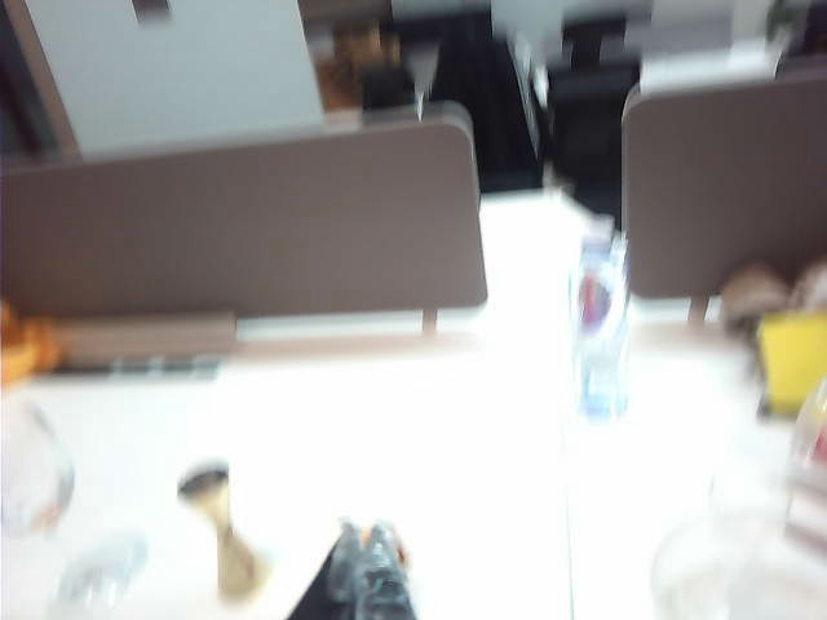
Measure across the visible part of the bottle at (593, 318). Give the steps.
Physical size ≈ 5.4 cm
Edge pixels: (573, 318), (626, 318)
Size in the image = 626 - 573 = 53 px
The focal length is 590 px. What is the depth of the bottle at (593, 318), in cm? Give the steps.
Distance from the camera = focal length × physical size / size in the image = 590 × 5.4 / 53 = 60.1 cm
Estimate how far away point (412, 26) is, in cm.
258.1
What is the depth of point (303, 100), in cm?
232.5
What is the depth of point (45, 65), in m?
2.09
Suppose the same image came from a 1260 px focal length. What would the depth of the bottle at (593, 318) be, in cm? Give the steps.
Distance from the camera = focal length × physical size / size in the image = 1260 × 5.4 / 53 = 128.4 cm
